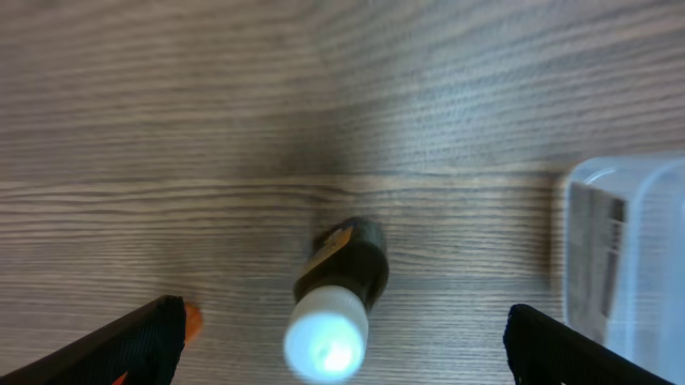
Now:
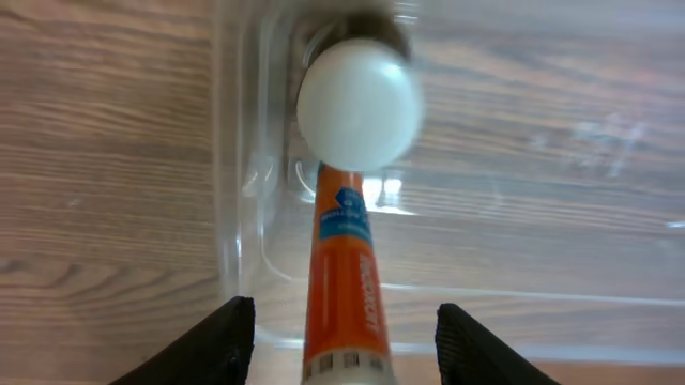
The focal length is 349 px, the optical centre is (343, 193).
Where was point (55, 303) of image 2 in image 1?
out of view
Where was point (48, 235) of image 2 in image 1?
hidden
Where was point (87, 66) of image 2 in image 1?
[389, 220]
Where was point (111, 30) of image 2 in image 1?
[412, 190]
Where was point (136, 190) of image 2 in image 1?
[414, 322]
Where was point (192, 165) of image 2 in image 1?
[467, 293]
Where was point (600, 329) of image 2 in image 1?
out of view
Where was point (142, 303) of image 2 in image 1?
out of view
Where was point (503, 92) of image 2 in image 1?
out of view
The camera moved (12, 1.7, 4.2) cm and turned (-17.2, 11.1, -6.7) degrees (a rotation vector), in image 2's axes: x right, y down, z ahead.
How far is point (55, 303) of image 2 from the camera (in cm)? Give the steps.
Match in image 1: out of view, so can't triangulate
Estimated depth: about 24.5 cm
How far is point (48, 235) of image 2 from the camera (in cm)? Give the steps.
Match in image 1: hidden, so can't triangulate
Estimated depth: about 22.1 cm
